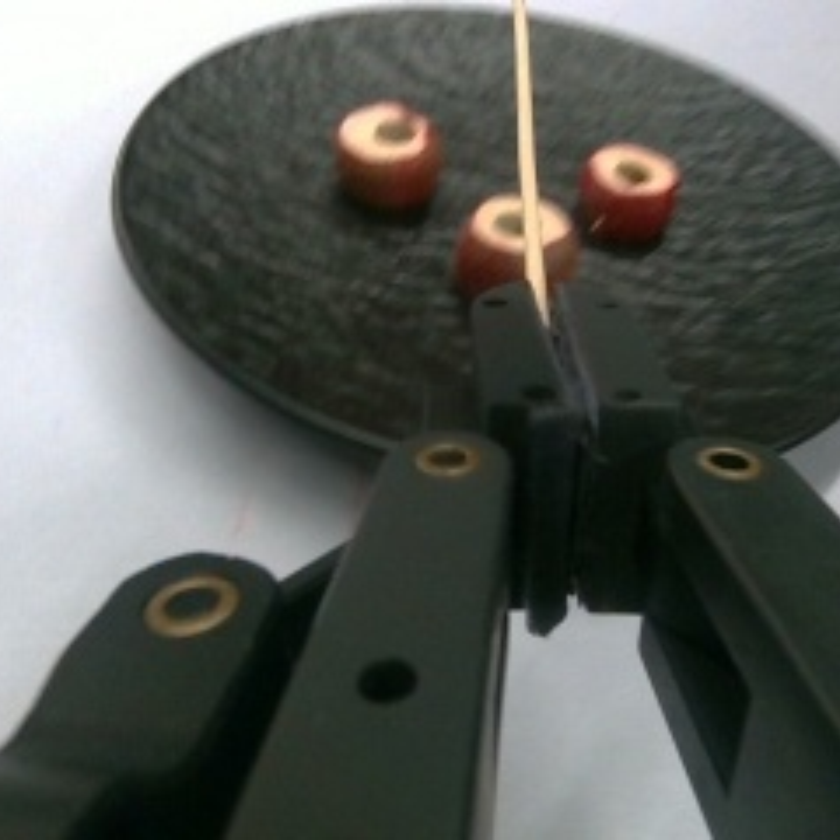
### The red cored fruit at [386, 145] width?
27mm

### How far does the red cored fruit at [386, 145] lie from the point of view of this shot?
204mm

